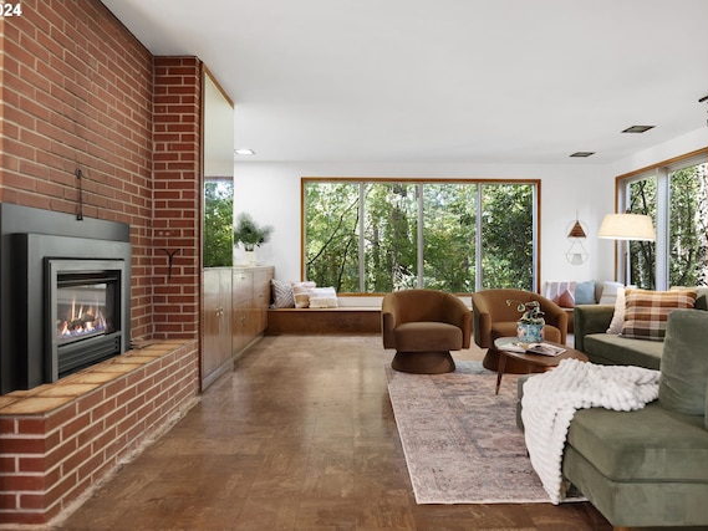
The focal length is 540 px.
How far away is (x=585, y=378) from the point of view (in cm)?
257

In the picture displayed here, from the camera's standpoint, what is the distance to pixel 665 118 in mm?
5581

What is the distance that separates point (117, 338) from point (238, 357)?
100 inches

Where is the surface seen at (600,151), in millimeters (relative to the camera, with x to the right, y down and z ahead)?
(3359, -1560, 7321)

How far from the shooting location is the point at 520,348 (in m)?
3.91

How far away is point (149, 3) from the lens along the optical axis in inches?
126

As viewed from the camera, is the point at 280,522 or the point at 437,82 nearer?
the point at 280,522

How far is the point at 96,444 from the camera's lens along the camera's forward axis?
2580 mm

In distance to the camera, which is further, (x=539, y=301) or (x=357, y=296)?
(x=357, y=296)

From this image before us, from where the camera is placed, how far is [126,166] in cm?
363

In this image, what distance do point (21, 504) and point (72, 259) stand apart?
120 cm

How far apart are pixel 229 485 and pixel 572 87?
13.5ft

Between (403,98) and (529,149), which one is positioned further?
(529,149)

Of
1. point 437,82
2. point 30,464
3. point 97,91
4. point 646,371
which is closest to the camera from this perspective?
point 30,464

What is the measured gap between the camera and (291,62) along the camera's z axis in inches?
163

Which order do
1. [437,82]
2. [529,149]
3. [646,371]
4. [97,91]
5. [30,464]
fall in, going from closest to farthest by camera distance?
[30,464], [646,371], [97,91], [437,82], [529,149]

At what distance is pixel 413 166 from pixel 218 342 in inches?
187

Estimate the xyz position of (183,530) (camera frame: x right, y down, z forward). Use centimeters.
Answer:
(-66, 103, 211)

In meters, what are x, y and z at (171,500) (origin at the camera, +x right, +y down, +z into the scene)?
(-0.80, 1.03, 2.38)

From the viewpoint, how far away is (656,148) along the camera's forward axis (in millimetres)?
6851

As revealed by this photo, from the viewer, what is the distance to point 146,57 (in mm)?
3951

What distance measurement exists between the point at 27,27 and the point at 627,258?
7.60m

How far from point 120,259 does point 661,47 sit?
3.90m
